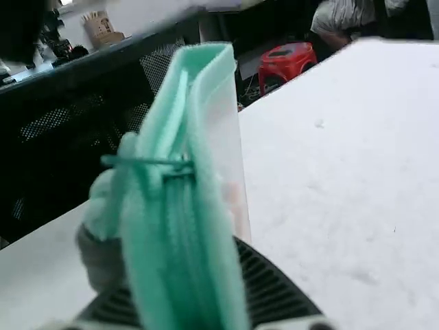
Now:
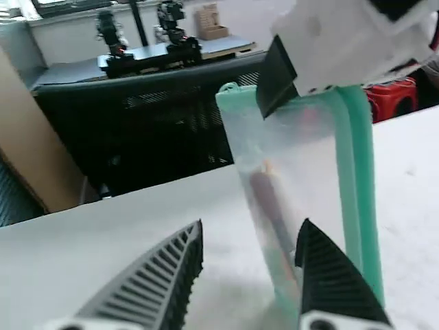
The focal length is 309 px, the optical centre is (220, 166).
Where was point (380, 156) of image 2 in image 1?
[289, 117]
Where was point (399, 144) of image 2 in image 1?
[304, 101]
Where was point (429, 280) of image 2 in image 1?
[360, 227]
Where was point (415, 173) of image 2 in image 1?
[324, 124]
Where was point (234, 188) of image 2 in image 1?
hidden
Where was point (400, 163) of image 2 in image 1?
[309, 119]
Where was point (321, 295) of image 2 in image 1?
on the gripper
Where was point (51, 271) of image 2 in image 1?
out of view
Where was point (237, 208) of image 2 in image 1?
hidden
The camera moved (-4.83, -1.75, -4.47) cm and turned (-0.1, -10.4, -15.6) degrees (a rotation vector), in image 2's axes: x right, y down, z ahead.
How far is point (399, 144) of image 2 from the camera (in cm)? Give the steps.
Same point in image 1: (304, 101)
Lens distortion: small
Corrected for the turn = (304, 101) rotated by (0.1, 10.4, 15.6) degrees = (384, 130)
Shift in x = 384 - 399 = -15 px
Pixels from centre = 384 - 220 = 164 px
Depth = (focal length * move right - pixels from centre * move ahead) / shift = (309 * (-4.83) - 164 * (-4.47)) / (-15) = (-1492.47 - (-733.08)) / (-15) = -759.39 / (-15) = 50.6 cm
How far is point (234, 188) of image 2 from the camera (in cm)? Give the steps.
Same point in image 1: hidden, so can't triangulate
Estimated depth: about 49.4 cm
